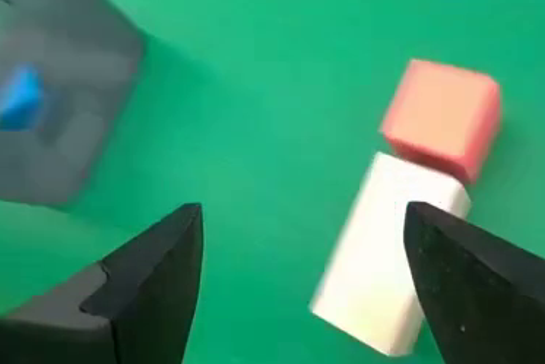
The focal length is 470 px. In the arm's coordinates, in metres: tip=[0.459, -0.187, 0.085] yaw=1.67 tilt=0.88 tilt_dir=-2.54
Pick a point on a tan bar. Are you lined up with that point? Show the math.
Tan bar: pixel (386, 258)
Where the gripper would land, going straight down: (375, 251)
Offset right in the image ~ 0.004 m
Offset up in the image ~ -0.002 m
Image right, in the arm's axes = (cos(yaw), sin(yaw)) = (cos(1.67), sin(1.67)) = (-0.099, 0.995)
Image up, in the arm's axes = (-sin(yaw), cos(yaw)) = (-0.995, -0.099)
Move = offset right * image right + offset up * image up = 0.004 * (-0.099, 0.995) + (-0.002) * (-0.995, -0.099) = (0.002, 0.004) m
Goal = tip + move = (0.459, -0.187) + (0.002, 0.004) = (0.461, -0.183) m
Length of the move = sqrt(0.002**2 + 0.004**2) = 0.004 m
Lined up (within 0.02 m)? 0.004 < 0.02, so yes
